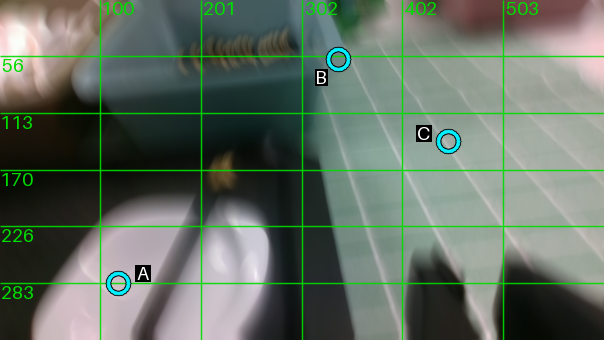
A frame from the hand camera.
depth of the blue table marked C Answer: approximately 15.6 inches
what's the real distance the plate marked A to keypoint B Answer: approximately 9.0 inches
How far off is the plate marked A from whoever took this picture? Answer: approximately 10.8 inches
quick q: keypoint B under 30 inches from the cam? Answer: yes
